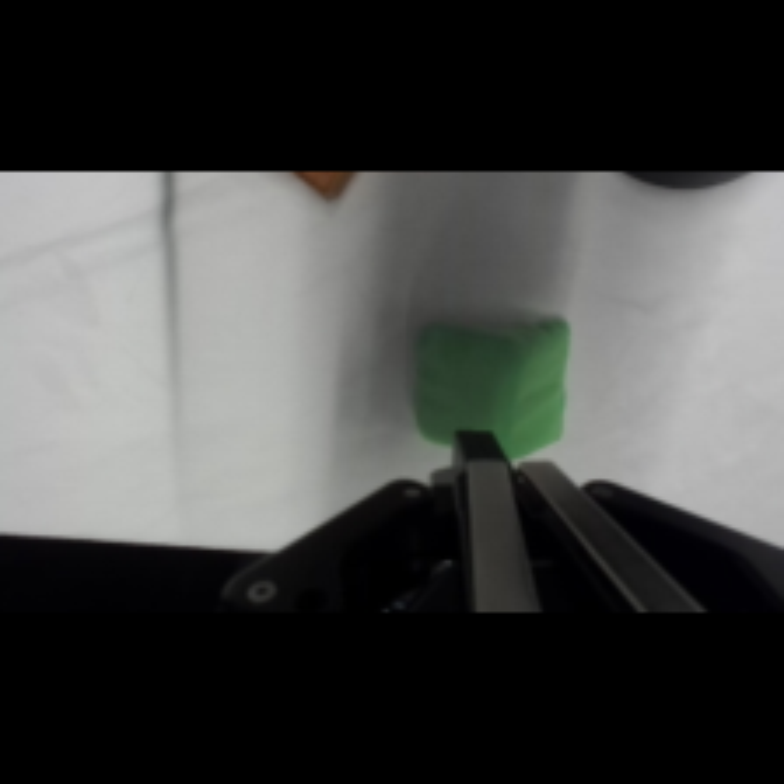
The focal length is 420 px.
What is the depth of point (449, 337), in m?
0.253
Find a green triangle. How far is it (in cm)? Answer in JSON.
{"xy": [491, 379], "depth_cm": 24.3}
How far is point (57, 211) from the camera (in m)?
0.244
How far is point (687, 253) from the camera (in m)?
0.270
